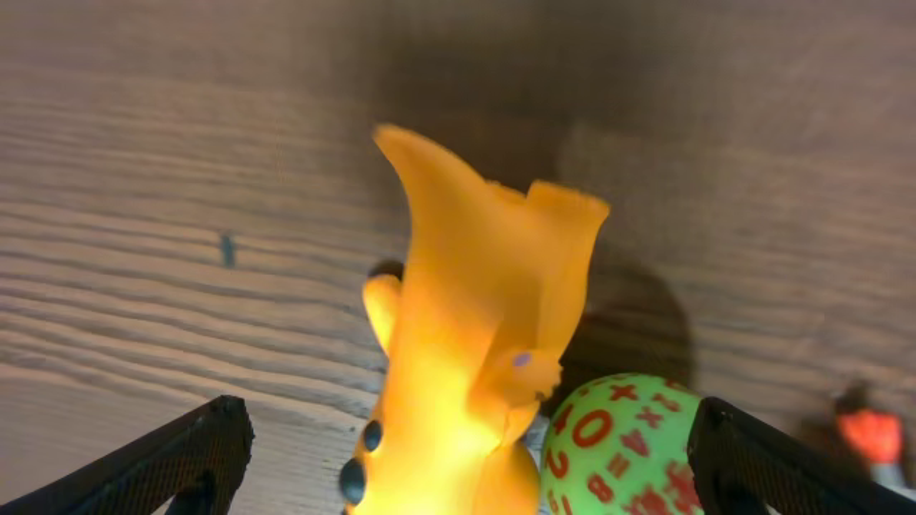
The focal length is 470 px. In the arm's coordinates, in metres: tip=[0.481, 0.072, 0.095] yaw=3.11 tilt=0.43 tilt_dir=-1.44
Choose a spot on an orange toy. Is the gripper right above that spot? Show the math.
Orange toy: pixel (475, 321)
Spot straight below the gripper: (469, 367)
Gap right in the image ≈ 0.002 m
Gap up in the image ≈ 0.014 m
Image right, in the arm's axes = (cos(yaw), sin(yaw)) = (cos(3.11), sin(3.11)) = (-1.000, 0.032)
Image up, in the arm's axes = (-sin(yaw), cos(yaw)) = (-0.032, -1.000)
Move = gap right × image right + gap up × image up = 0.002 × (-1.000, 0.032) + 0.014 × (-0.032, -1.000) = (-0.002, -0.014) m
Goal = tip + move = (0.481, 0.072) + (-0.002, -0.014) = (0.479, 0.058) m
Distance to move = √((-0.002)² + (-0.014)²) = 0.014 m
Lined up (within 0.02 m)? 0.014 < 0.02, so yes
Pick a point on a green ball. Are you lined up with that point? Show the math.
Green ball: pixel (616, 469)
Spot straight below the gripper: (469, 367)
Gap right in the image ≈ 0.044 m
Gap up in the image ≈ -0.032 m
Image right, in the arm's axes = (cos(yaw), sin(yaw)) = (cos(3.11), sin(3.11)) = (-1.000, 0.032)
Image up, in the arm's axes = (-sin(yaw), cos(yaw)) = (-0.032, -1.000)
Move = gap right × image right + gap up × image up = 0.044 × (-1.000, 0.032) + (-0.032) × (-0.032, -1.000) = (-0.043, 0.033) m
Goal = tip + move = (0.481, 0.072) + (-0.043, 0.033) = (0.438, 0.105) m
Distance to move = √((-0.043)² + 0.033²) = 0.054 m
Lined up (within 0.02 m)? 0.054 ≥ 0.02, so no
